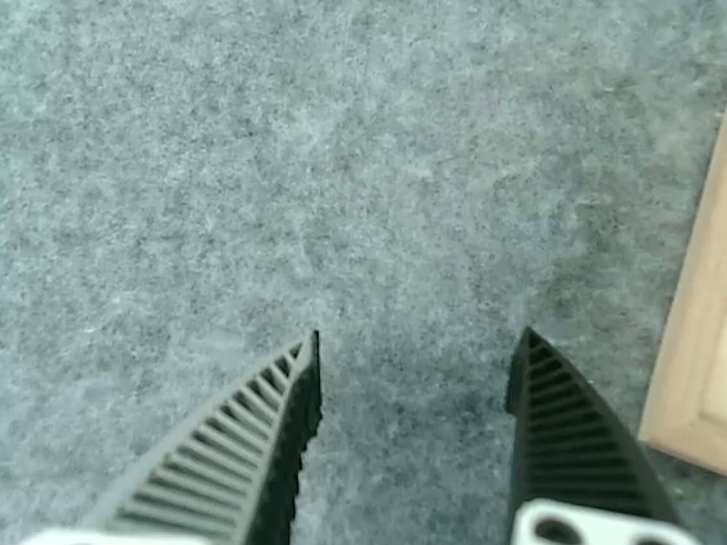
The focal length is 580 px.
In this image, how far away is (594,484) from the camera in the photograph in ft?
0.267

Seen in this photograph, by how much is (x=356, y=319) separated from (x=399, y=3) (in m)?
0.087

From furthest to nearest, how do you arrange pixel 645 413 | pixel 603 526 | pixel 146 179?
pixel 146 179
pixel 645 413
pixel 603 526

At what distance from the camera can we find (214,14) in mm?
163

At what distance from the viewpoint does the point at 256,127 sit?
155mm

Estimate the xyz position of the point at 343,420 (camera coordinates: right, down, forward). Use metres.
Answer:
(-0.005, 0.035, 0.137)

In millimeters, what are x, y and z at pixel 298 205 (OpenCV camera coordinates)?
(-17, -17, 149)

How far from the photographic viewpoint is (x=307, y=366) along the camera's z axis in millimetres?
104

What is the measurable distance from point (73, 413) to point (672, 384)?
13.9 cm

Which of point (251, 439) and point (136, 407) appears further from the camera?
point (136, 407)

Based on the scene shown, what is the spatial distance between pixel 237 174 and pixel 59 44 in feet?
0.214

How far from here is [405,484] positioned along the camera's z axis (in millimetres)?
133

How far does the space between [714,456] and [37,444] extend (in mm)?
154

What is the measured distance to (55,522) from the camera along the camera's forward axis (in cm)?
13.7

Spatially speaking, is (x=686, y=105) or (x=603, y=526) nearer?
(x=603, y=526)

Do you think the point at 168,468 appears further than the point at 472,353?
No

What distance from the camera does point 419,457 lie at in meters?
0.134

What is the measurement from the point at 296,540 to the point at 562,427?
2.81 inches

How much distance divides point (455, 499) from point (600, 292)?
0.060 meters

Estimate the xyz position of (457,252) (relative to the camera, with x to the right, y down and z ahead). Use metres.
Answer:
(0.023, -0.005, 0.143)

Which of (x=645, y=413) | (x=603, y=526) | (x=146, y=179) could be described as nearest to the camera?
(x=603, y=526)

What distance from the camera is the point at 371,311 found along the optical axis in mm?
142

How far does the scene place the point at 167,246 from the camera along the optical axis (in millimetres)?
150
